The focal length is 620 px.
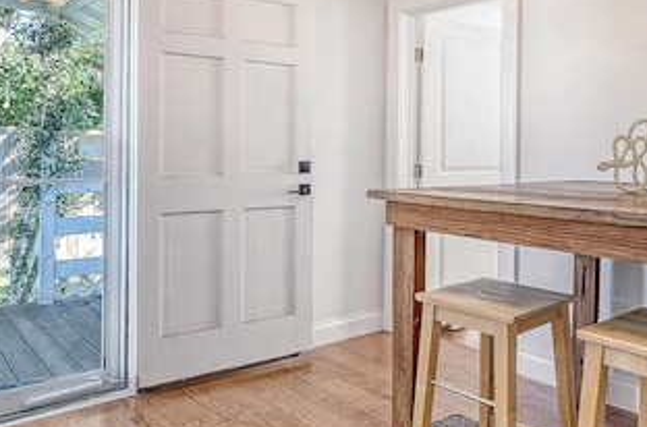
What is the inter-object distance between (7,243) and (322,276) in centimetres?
150

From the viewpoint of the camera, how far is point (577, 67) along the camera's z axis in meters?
2.59

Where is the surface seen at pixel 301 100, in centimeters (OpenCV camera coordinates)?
(-10, -61, 337)

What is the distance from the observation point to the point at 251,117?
3.27 meters

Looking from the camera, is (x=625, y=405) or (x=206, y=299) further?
(x=206, y=299)

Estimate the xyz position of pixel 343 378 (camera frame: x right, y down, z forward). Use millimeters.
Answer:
(119, 794, 3144)

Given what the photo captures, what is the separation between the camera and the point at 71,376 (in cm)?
315

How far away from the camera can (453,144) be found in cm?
382

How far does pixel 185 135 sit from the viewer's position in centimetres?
311

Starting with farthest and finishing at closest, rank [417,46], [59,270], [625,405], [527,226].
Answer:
[417,46] → [59,270] → [625,405] → [527,226]

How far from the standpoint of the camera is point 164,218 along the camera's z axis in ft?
10.1

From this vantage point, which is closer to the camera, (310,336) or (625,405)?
(625,405)

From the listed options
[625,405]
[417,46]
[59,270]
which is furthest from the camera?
[417,46]

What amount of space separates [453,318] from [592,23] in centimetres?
156

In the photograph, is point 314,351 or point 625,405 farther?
point 314,351

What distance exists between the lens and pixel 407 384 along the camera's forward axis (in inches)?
77.1

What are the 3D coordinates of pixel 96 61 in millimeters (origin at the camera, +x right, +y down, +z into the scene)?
(-1002, -708, 3051)

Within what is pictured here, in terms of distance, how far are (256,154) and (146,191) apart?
560 mm

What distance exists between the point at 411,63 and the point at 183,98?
135 cm

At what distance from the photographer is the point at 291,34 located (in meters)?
3.32

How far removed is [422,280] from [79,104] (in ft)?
6.22

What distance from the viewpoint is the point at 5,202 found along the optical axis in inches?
115

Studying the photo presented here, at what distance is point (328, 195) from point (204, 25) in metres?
1.14
